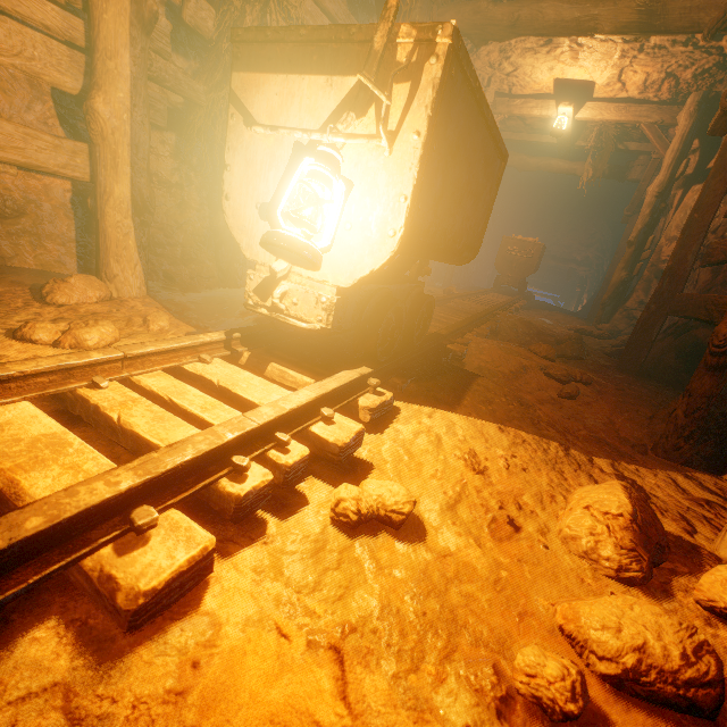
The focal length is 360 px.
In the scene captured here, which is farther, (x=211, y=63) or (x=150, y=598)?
(x=211, y=63)

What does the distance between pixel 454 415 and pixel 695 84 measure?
8321 mm

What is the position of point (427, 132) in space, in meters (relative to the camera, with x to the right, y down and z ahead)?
(0.23, -0.83, 1.31)

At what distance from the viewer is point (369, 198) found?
1453mm

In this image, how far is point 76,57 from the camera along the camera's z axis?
7.91 feet

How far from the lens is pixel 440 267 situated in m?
13.1

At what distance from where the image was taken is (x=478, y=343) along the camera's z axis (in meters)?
3.61

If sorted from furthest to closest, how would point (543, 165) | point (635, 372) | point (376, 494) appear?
1. point (543, 165)
2. point (635, 372)
3. point (376, 494)

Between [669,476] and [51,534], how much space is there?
8.95 feet

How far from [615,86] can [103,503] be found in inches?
384

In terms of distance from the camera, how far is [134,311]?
8.77 feet

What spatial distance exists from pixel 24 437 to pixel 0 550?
1.72 ft

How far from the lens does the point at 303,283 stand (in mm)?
1687

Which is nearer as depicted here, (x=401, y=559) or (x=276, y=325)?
(x=401, y=559)

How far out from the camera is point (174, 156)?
3428 mm

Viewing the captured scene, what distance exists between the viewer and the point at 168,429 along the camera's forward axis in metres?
1.20

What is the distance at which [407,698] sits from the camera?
2.45 ft

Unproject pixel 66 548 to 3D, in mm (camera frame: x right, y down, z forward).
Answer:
(-601, 373, 735)

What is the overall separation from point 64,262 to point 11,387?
8.29 feet

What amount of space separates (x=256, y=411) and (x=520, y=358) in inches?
115

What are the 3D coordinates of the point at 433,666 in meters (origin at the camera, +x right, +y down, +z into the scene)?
(0.16, 0.70, 0.85)

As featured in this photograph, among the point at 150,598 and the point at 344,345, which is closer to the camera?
the point at 150,598

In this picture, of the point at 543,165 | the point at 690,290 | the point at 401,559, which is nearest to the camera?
the point at 401,559
